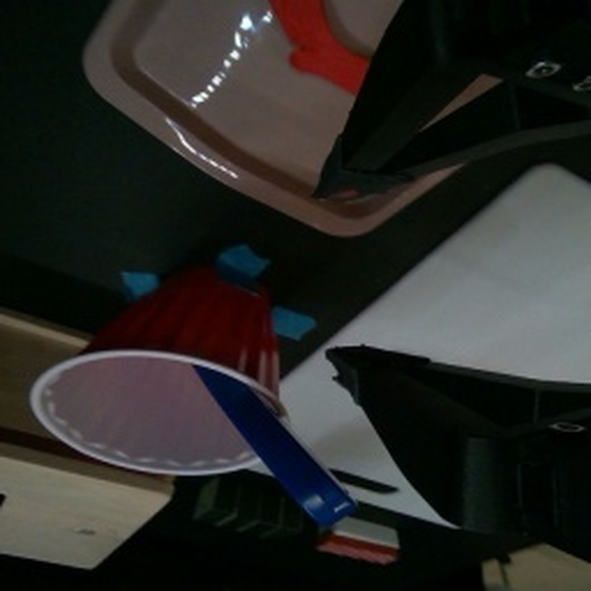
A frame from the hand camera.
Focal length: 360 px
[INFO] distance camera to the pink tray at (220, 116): 20 cm
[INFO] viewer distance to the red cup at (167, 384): 25 cm
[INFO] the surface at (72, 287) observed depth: 28 cm
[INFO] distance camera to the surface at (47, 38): 19 cm
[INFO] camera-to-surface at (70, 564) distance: 30 cm
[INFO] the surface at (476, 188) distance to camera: 22 cm
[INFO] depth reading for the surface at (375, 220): 22 cm
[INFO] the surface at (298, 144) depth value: 21 cm
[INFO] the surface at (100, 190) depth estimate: 23 cm
